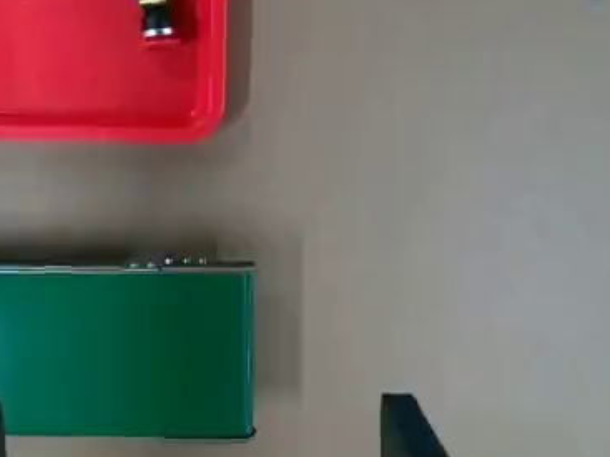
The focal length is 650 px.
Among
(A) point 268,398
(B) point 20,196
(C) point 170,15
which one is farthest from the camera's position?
(A) point 268,398

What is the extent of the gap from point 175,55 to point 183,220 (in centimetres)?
15.5

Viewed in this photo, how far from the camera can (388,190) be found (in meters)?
0.624

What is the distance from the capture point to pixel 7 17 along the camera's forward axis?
1.795ft

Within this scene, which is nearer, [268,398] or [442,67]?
[442,67]

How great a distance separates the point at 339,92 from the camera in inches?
23.60

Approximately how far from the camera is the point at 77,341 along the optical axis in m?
0.551

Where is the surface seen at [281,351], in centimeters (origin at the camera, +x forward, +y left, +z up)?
(64.6, 2.5, -12.0)

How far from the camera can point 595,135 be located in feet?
2.088

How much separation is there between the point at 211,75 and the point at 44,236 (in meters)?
0.224

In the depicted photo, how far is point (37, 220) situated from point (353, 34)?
345 mm

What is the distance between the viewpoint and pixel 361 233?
63.0 cm

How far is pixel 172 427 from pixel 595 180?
459mm

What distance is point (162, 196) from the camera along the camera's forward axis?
23.63 inches

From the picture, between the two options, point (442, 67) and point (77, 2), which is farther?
point (442, 67)

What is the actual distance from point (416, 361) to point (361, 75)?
28.6cm

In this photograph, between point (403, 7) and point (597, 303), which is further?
point (597, 303)

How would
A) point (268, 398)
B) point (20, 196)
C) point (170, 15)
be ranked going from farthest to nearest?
point (268, 398) > point (20, 196) > point (170, 15)

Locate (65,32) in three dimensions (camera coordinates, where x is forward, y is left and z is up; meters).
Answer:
(0.556, 0.219, 0.179)

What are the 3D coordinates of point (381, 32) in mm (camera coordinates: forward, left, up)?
(592, -70, 182)

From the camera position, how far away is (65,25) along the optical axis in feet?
1.820

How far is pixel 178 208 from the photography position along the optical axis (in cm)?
60.4

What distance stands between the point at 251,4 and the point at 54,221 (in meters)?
0.277
